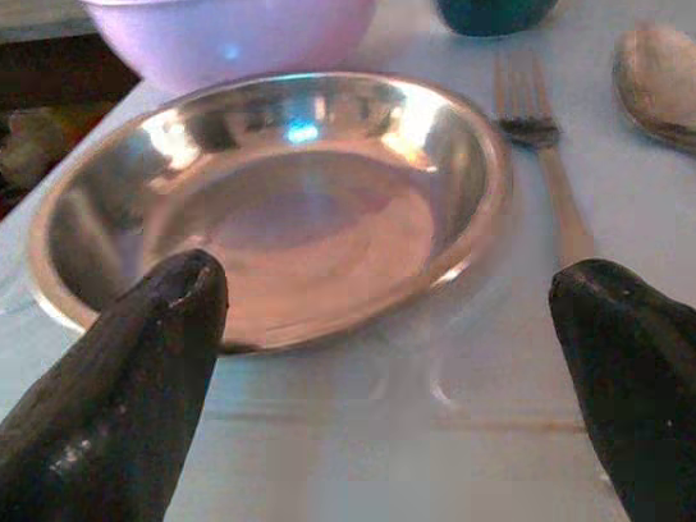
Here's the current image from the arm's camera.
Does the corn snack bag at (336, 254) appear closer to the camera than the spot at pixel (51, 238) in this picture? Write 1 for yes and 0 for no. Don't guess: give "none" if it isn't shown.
none
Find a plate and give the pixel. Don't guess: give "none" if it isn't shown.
(273, 198)
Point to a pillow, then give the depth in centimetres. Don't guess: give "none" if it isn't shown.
none
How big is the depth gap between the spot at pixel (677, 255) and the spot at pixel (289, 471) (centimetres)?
3.8cm
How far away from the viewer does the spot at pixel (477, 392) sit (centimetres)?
13.2cm
